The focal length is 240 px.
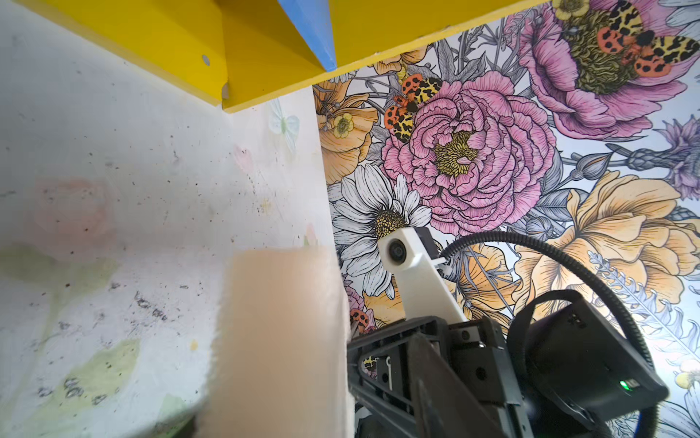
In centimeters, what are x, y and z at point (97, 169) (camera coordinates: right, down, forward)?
(-16.5, -2.6, 16.7)

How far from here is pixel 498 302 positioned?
558 millimetres

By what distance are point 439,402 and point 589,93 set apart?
0.694 meters

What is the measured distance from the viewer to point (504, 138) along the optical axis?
1.779ft

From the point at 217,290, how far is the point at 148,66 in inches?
7.61

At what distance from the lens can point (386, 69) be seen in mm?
614

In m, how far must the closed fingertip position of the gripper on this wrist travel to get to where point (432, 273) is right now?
0.131

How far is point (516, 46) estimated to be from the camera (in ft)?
1.735

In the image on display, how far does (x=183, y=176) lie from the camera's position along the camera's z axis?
0.744ft

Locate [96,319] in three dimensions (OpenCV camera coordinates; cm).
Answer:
(-15.4, 6.4, 15.5)

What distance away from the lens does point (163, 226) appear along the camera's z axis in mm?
203

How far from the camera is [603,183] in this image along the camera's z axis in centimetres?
49.3

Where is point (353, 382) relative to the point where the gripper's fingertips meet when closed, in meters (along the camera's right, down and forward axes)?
(0.008, 0.037, 0.040)

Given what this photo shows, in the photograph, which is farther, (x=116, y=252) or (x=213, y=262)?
(x=213, y=262)

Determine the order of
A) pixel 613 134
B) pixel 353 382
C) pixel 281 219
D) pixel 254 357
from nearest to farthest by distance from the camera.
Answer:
1. pixel 353 382
2. pixel 254 357
3. pixel 281 219
4. pixel 613 134

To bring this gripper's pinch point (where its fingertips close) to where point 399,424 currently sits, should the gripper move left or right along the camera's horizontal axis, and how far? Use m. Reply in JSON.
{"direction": "right", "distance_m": 0.034}

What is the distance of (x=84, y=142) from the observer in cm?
16.2

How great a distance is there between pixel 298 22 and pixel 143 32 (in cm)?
12.9

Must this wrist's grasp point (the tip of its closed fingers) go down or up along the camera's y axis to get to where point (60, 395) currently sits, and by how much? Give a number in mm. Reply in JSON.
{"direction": "down", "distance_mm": 45}

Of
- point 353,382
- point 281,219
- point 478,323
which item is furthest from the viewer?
point 281,219

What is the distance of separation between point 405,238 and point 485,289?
476 millimetres

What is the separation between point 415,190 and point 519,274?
11.24 inches

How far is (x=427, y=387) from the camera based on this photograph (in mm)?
69

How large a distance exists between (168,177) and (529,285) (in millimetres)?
675

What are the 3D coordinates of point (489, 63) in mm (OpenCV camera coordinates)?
(331, -306, 545)

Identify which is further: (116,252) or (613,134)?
(613,134)

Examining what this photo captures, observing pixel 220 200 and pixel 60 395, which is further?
pixel 220 200
